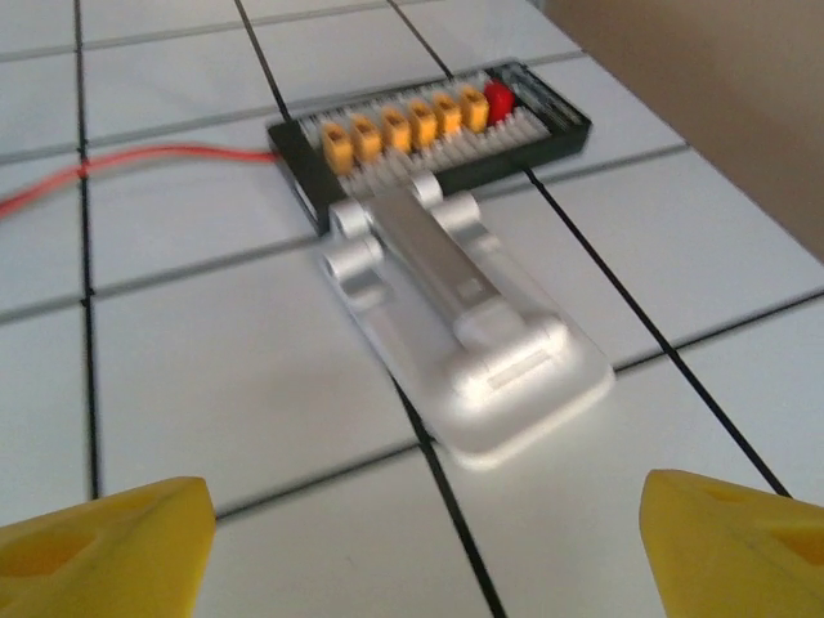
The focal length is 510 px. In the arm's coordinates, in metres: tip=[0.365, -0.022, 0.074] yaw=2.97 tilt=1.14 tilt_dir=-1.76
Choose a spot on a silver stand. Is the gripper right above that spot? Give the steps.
Silver stand: pixel (452, 310)
Going straight down, the gripper lands at: (415, 578)
Offset right in the picture ≈ 0.012 m
Offset up in the picture ≈ 0.076 m
Picture right, in the arm's axes = (cos(yaw), sin(yaw)) = (cos(2.97), sin(2.97)) = (-0.985, 0.171)
Picture up, in the arm's axes = (-sin(yaw), cos(yaw)) = (-0.171, -0.985)
Move = offset right × picture right + offset up × picture up = 0.012 × (-0.985, 0.171) + 0.076 × (-0.171, -0.985) = (-0.025, -0.073) m
Target = tip + move = (0.365, -0.022) + (-0.025, -0.073) = (0.340, -0.095) m
Distance to move = √((-0.025)² + (-0.073)²) = 0.077 m
Lined up (within 0.02 m)? 0.077 ≥ 0.02, so no
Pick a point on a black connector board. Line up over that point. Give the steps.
Black connector board: pixel (425, 121)
Going straight down, the gripper lands at: (415, 578)
Offset right in the picture ≈ 0.005 m
Offset up in the picture ≈ 0.180 m
Picture right, in the arm's axes = (cos(yaw), sin(yaw)) = (cos(2.97), sin(2.97)) = (-0.985, 0.171)
Picture up, in the arm's axes = (-sin(yaw), cos(yaw)) = (-0.171, -0.985)
Move = offset right × picture right + offset up × picture up = 0.005 × (-0.985, 0.171) + 0.180 × (-0.171, -0.985) = (-0.036, -0.176) m
Target = tip + move = (0.365, -0.022) + (-0.036, -0.176) = (0.329, -0.198) m
Distance to move = √((-0.036)² + (-0.176)²) = 0.180 m
Lined up already (within 0.02 m)? 0.180 ≥ 0.02, so no
